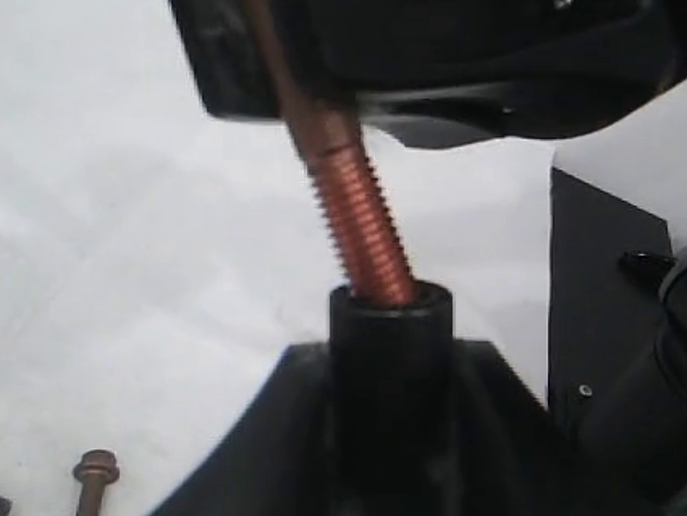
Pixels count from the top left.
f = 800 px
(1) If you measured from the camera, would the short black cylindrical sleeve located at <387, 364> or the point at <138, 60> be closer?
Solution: Going with the short black cylindrical sleeve located at <387, 364>.
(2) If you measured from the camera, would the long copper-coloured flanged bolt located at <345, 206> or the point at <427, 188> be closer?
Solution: Going with the long copper-coloured flanged bolt located at <345, 206>.
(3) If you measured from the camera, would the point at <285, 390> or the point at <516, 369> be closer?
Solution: Going with the point at <285, 390>.
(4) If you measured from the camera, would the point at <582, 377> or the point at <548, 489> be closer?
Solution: Going with the point at <548, 489>.
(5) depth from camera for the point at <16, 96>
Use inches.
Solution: Roughly 21.0 inches from the viewpoint.
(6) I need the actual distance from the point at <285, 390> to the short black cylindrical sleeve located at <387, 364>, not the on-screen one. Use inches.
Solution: They're about 0.5 inches apart.
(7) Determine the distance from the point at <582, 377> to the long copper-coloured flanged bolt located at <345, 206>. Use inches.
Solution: I'd say 17.4 inches.
